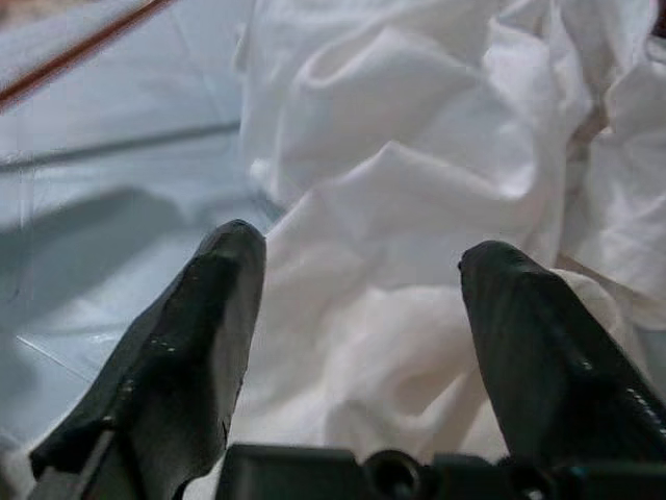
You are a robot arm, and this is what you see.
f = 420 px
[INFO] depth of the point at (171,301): 7 cm
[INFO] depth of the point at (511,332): 7 cm
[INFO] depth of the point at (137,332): 6 cm
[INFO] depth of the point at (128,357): 6 cm
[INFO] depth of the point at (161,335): 6 cm
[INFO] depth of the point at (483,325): 9 cm
